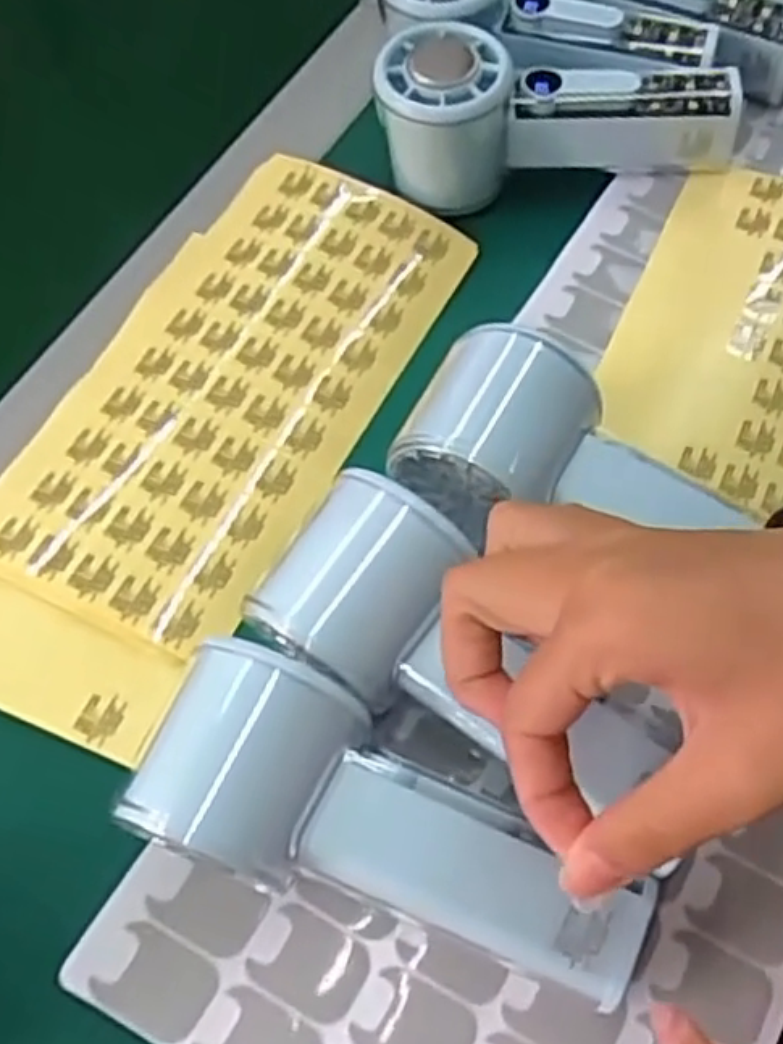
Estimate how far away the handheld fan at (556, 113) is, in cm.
42.1
